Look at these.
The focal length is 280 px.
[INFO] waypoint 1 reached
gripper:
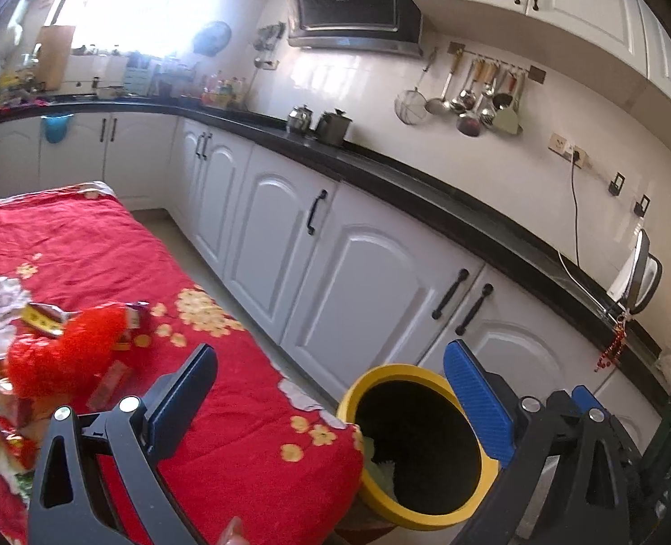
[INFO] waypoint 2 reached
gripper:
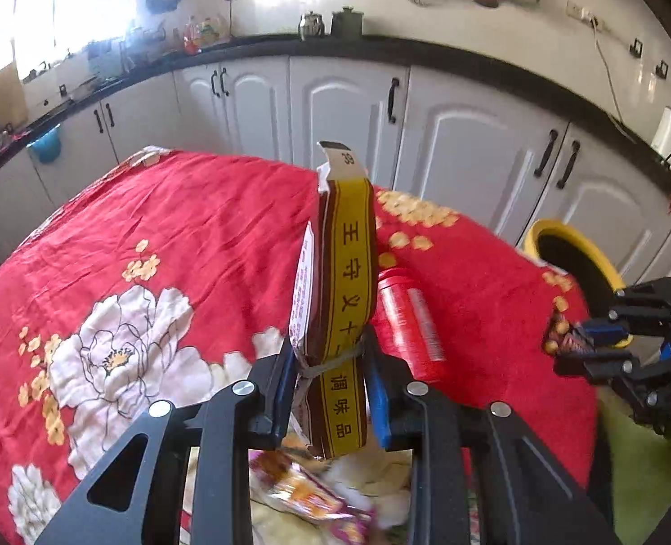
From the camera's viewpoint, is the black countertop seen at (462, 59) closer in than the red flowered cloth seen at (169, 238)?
no

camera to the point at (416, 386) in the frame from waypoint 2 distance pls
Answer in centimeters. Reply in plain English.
Close to 7.9 centimetres.

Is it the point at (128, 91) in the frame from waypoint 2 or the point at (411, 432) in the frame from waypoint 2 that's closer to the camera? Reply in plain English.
The point at (411, 432) in the frame from waypoint 2 is nearer.

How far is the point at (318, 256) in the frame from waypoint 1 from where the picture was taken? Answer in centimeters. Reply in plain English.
The depth is 75.1 centimetres.

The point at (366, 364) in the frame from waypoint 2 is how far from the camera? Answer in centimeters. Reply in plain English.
I'd estimate 9.5 centimetres.

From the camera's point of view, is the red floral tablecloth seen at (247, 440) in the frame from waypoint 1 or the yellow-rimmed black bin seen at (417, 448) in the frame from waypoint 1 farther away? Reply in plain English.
Looks like the yellow-rimmed black bin.

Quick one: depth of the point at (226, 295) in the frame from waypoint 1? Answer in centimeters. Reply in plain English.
It's roughly 114.5 centimetres from the lens.

